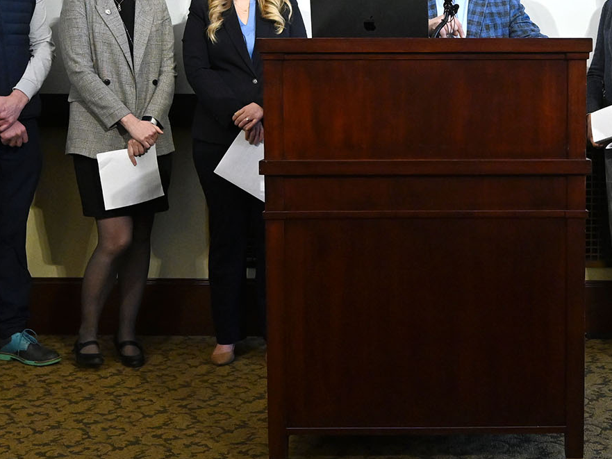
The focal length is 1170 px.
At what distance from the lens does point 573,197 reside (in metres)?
2.77

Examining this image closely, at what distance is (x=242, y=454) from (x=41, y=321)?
6.84ft

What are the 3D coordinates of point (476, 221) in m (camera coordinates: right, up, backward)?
(0.42, 0.02, -2.81)

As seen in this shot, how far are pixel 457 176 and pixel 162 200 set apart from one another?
6.25 feet

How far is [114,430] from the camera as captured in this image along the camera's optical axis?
3.52 meters

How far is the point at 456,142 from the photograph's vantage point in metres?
2.80

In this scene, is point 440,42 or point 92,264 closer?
point 440,42

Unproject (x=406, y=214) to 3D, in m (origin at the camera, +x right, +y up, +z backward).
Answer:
(0.25, 0.03, -2.82)

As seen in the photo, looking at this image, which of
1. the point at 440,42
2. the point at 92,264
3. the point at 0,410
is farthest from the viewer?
the point at 92,264

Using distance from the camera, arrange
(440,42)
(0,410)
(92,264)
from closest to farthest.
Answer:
(440,42) → (0,410) → (92,264)

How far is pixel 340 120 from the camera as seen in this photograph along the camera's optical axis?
9.26 feet

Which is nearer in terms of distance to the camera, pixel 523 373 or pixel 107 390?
pixel 523 373

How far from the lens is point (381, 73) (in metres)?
2.80

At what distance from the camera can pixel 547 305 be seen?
2.81 metres

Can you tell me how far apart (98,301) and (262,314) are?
0.68 m

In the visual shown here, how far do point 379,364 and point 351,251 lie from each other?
288 mm

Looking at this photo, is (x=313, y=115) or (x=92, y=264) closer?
(x=313, y=115)

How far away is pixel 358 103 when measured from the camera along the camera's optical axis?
2812mm

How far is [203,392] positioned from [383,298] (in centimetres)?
128

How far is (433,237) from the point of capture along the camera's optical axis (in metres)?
2.83

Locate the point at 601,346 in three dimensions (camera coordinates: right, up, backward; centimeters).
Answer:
(117, -47, -453)

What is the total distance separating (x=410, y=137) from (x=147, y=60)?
1883 mm

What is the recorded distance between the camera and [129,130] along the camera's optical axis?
437cm
